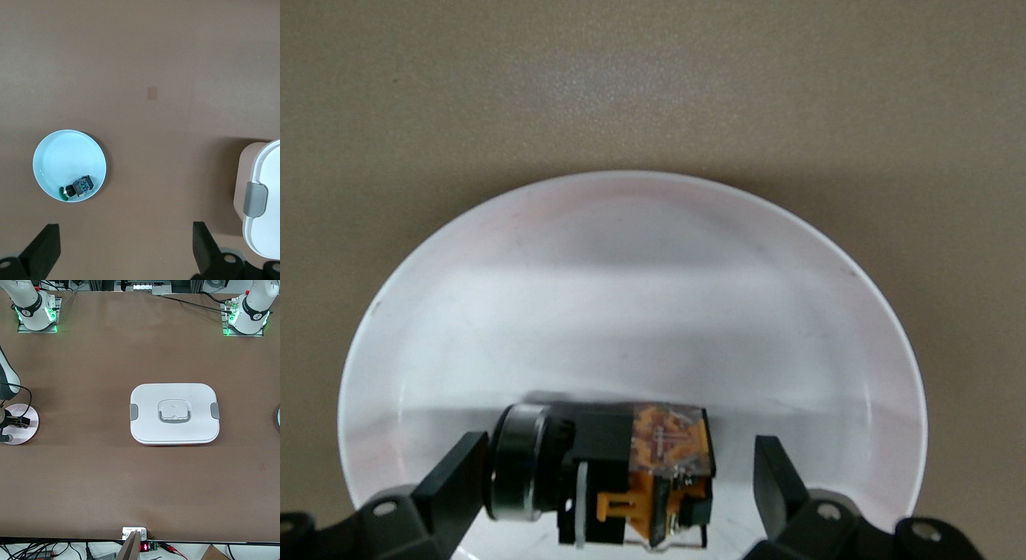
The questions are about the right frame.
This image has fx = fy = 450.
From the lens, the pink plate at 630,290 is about 145mm away.
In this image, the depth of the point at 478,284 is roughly 143mm.
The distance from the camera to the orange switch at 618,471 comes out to 125mm.
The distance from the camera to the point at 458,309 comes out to 145mm.
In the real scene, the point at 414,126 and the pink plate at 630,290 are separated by 82mm, point to point.
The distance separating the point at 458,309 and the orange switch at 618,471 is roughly 72mm.
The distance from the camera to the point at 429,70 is 131mm.
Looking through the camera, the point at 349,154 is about 137mm away.
